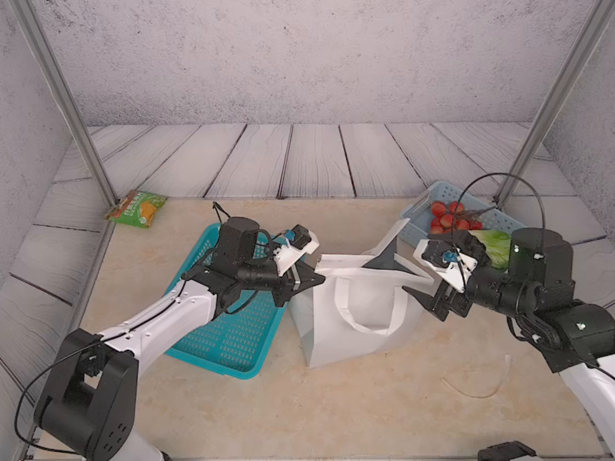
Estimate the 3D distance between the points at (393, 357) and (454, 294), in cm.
37.6
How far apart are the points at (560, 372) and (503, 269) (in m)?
0.14
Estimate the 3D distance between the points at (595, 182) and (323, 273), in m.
0.65
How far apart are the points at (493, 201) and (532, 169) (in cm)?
15.2
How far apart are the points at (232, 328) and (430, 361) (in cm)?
45.3
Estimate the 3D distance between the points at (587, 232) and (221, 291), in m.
0.83
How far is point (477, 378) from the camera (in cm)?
89.1
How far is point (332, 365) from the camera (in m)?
0.91
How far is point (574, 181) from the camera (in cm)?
97.2
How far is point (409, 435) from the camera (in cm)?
81.6
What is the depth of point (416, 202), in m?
1.12
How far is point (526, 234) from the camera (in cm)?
52.6
